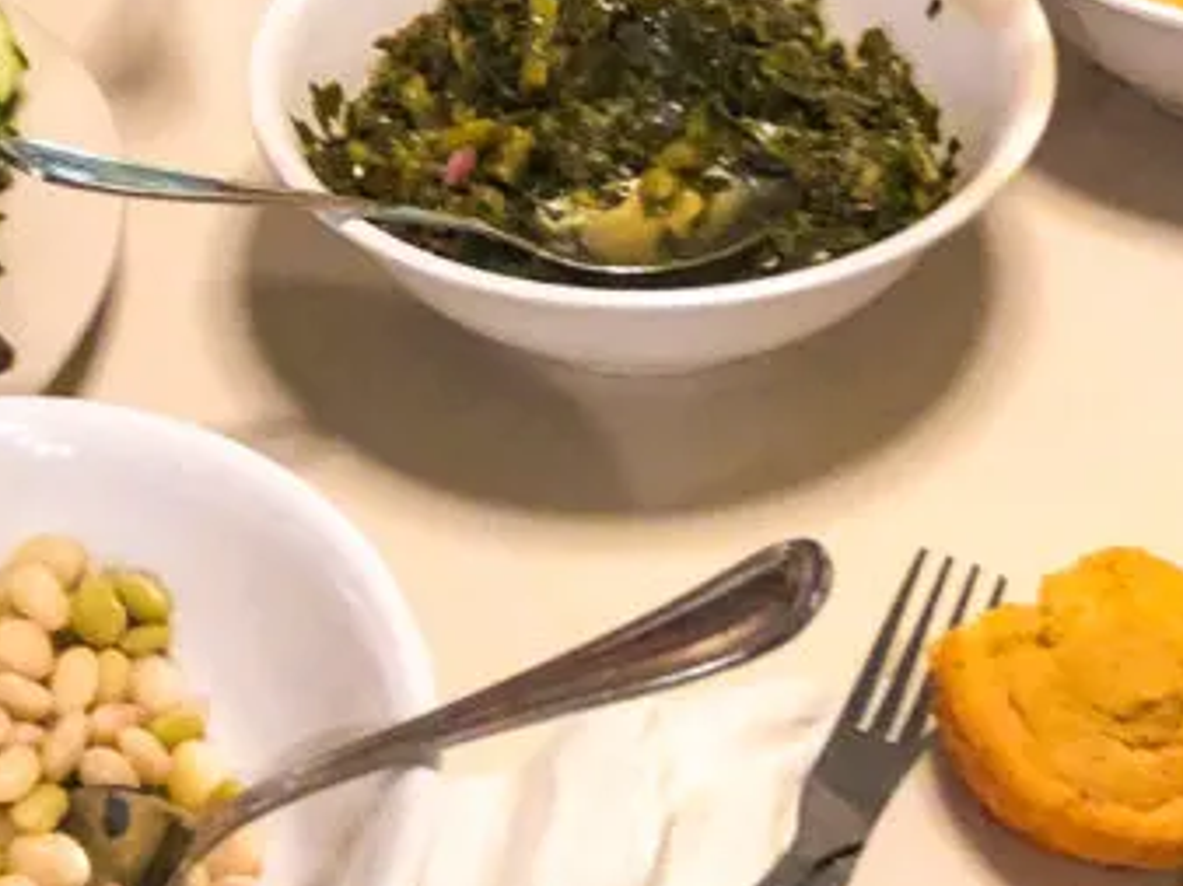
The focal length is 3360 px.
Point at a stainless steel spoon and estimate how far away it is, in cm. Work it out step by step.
Pixel: (358, 208)
Edge pixels: (1, 145), (757, 243)
Size in pixels = √((757 - 1)² + (243 - 145)²) = 762 px
Real size ≈ 14.0 cm
Distance = focal length × real size / size in pixels = 3360 × 14.0 / 762 = 61.7 cm
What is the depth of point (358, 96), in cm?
68.2
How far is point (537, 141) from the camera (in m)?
0.645
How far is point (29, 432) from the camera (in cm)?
59.3
